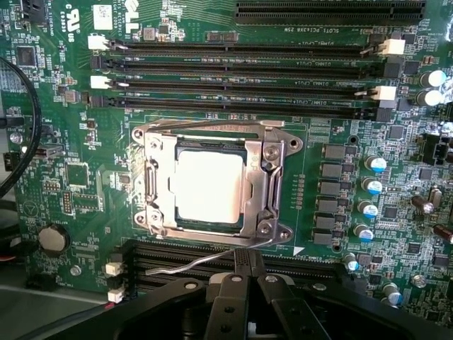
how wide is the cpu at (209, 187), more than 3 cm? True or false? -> True
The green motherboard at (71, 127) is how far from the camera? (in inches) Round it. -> 7 in, roughly.
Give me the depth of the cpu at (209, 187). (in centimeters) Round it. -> Around 16 cm.
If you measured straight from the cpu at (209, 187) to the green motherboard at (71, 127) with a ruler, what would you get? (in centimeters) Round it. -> About 10 cm, straight-line.
